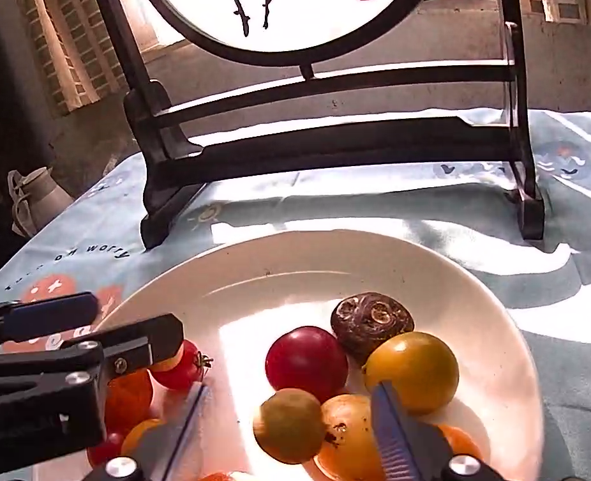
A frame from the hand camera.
(1) How far is the plate at (479, 297) located from the yellow-orange fruit at (351, 437) (cm)?
Solution: Somewhere around 9.8 cm.
(2) What distance is there between the spot at pixel (138, 83) and the spot at pixel (413, 14) (cm)?
Solution: 68.2 cm or so.
(3) How much further from the lens than the plate at (479, 297) is the spot at pixel (427, 120) (cm)?
Solution: 12.6 cm more distance.
(4) Checking: how far is the spot at pixel (253, 261) from my camera right now (cm)?
Solution: 26.9 cm, roughly.
(5) How far is the yellow-orange fruit at (351, 437) from where the picture was taken (cm)?
Solution: Roughly 13.1 cm from the viewpoint.
(6) Estimate depth: the spot at pixel (531, 184). Use cm.
Solution: The depth is 25.0 cm.
(7) what depth is the spot at pixel (112, 3) at
Use cm.
Solution: Estimated at 30.1 cm.
